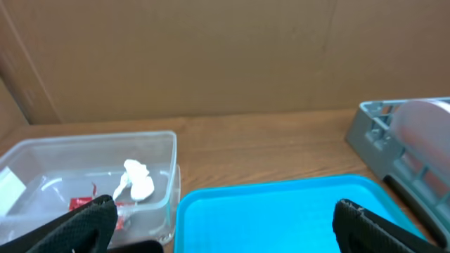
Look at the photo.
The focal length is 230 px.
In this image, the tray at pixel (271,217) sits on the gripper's right.
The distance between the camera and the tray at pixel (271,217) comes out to 16.7 inches.
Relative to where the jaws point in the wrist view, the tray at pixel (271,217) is 10.5 inches down.
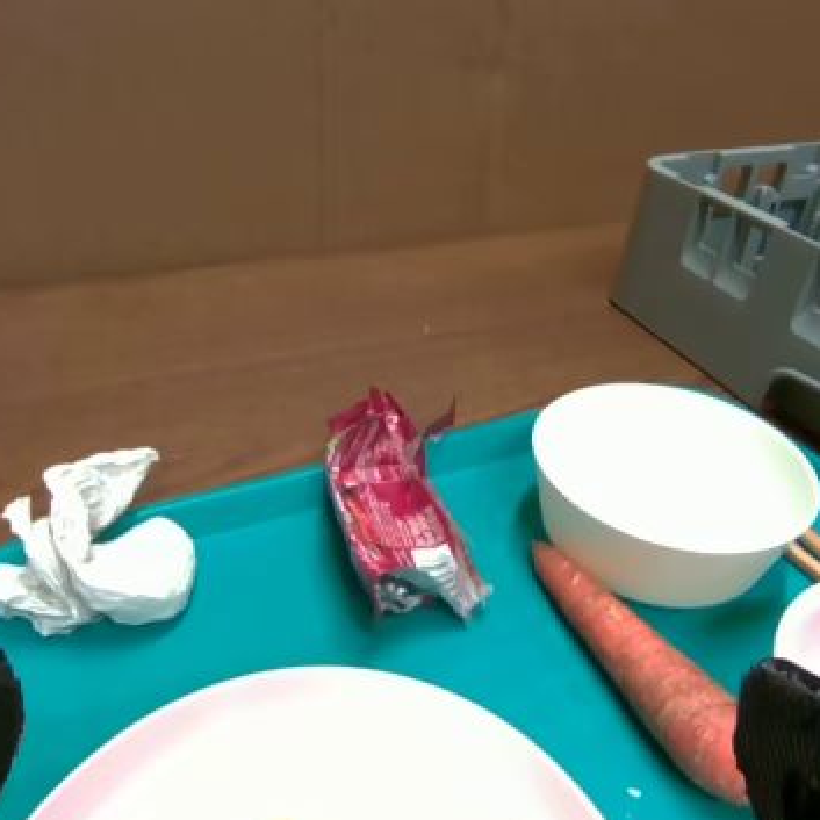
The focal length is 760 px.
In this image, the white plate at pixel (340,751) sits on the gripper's left.
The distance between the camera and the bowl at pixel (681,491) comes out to 13.8 inches.
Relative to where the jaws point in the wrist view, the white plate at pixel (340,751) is 5.4 inches down.
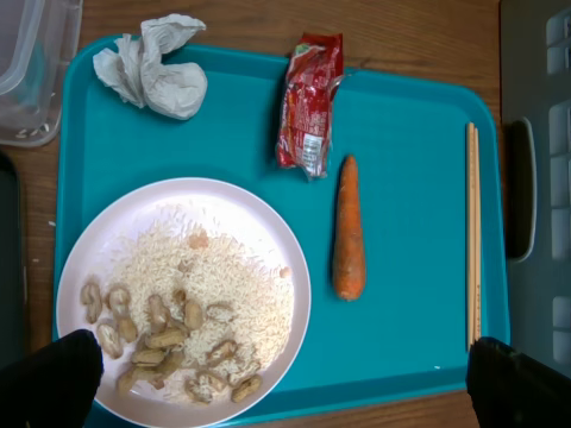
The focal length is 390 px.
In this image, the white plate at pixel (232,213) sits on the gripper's left.
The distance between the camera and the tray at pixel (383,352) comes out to 14.2 inches.
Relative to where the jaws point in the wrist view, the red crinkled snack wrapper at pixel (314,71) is 1.4 inches up.
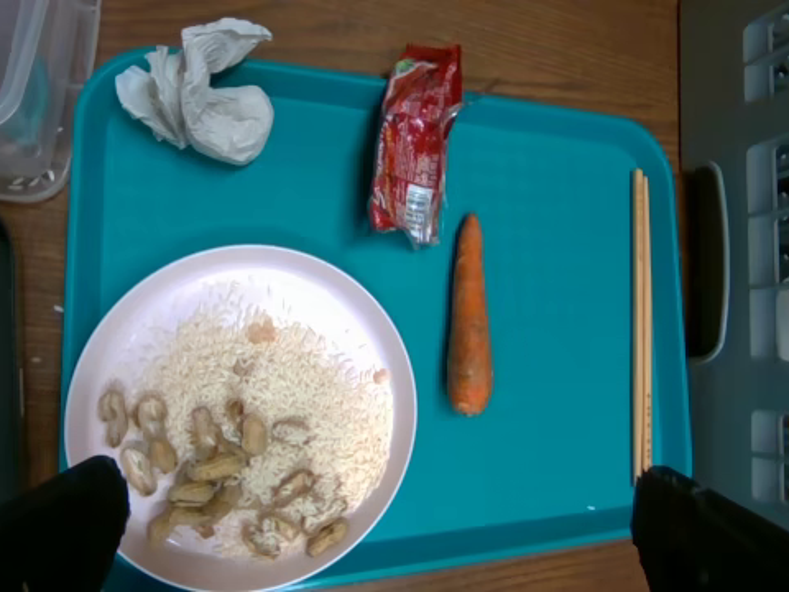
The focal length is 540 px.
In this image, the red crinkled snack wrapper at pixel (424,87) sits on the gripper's right.
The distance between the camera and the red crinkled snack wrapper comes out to 13.2 inches.
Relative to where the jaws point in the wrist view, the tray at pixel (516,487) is 8.0 inches down.
